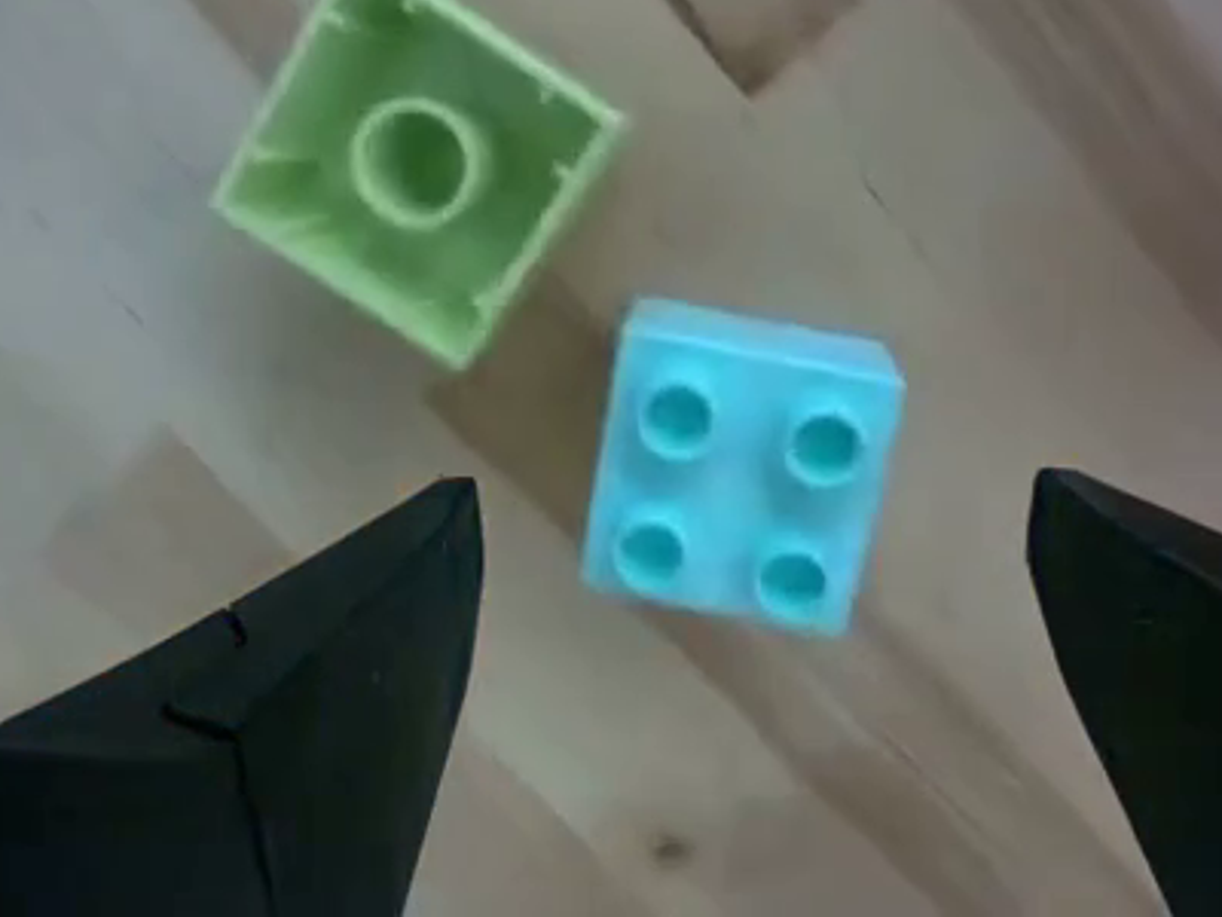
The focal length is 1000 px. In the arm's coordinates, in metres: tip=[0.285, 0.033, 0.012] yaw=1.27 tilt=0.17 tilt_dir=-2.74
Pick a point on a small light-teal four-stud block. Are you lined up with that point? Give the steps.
Small light-teal four-stud block: at (759, 401)
Spot straight below the gripper: (779, 520)
Gap right in the picture ≈ -0.002 m
Gap up in the picture ≈ 0.013 m
Picture right, in the arm's axes = (cos(yaw), sin(yaw)) = (cos(1.27), sin(1.27)) = (0.296, 0.955)
Picture up, in the arm's axes = (-sin(yaw), cos(yaw)) = (-0.955, 0.296)
Move = gap right · picture right + gap up · picture up = -0.002 · (0.296, 0.955) + 0.013 · (-0.955, 0.296) = (-0.013, 0.002) m
New position = tip + move = (0.285, 0.033) + (-0.013, 0.002) = (0.272, 0.035) m
Length of the move = √((-0.013)² + 0.002²) = 0.013 m
Lined up (within 0.02 m)? 0.013 < 0.02, so yes
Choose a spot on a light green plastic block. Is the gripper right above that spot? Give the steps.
Light green plastic block: at (420, 163)
Spot straight below the gripper: (779, 520)
Gap right in the picture ≈ -0.039 m
Gap up in the picture ≈ 0.038 m
Picture right, in the arm's axes = (cos(yaw), sin(yaw)) = (cos(1.27), sin(1.27)) = (0.296, 0.955)
Picture up, in the arm's axes = (-sin(yaw), cos(yaw)) = (-0.955, 0.296)
Move = gap right · picture right + gap up · picture up = -0.039 · (0.296, 0.955) + 0.038 · (-0.955, 0.296) = (-0.048, -0.026) m
New position = tip + move = (0.285, 0.033) + (-0.048, -0.026) = (0.237, 0.007) m
Length of the move = √((-0.048)² + (-0.026)²) = 0.055 m
Lined up (within 0.02 m)? 0.055 ≥ 0.02, so no
